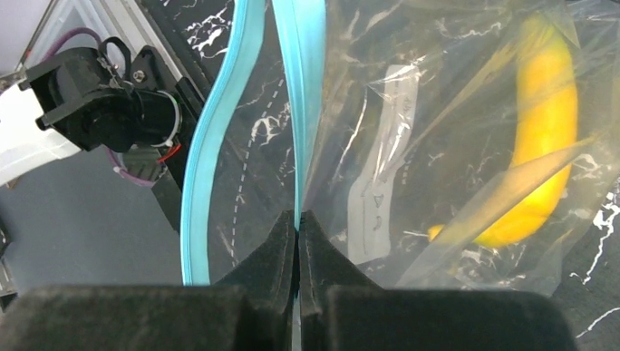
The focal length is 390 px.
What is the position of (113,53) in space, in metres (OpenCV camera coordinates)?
(-0.261, -0.163, 0.512)

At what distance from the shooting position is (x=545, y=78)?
0.282 meters

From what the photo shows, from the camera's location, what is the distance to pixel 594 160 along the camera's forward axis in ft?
0.895

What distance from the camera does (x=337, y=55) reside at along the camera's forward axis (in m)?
0.347

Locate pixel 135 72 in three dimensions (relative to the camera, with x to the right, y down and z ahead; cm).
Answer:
(-22.0, -13.0, 48.6)

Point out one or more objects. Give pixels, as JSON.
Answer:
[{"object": "clear crinkly zip-top bag", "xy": [425, 81]}]

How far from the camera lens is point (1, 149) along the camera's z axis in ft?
1.066

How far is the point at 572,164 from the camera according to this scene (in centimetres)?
27.9

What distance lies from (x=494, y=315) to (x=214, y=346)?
0.92 inches

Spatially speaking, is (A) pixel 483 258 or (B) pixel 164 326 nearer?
(B) pixel 164 326

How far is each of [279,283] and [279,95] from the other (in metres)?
0.328

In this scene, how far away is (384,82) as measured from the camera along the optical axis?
32.9 cm

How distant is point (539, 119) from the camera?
28.4 cm

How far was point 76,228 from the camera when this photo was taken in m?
0.566

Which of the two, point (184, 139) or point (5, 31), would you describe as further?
point (5, 31)

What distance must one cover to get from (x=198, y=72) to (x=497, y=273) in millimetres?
364

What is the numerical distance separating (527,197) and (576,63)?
99 mm

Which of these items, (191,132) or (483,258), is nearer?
(483,258)
